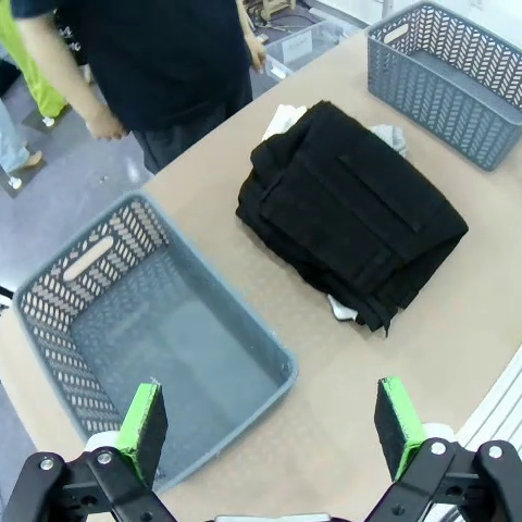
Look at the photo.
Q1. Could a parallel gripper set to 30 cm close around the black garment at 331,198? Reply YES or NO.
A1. YES.

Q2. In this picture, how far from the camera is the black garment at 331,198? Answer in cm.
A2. Approximately 45.5 cm.

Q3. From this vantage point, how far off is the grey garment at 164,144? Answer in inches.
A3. Approximately 34.4 in.

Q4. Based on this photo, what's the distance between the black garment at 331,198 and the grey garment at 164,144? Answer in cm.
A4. Approximately 55.7 cm.

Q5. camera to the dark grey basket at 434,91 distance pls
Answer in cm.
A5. Approximately 53.2 cm.

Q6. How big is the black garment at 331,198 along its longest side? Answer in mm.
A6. Approximately 278 mm.

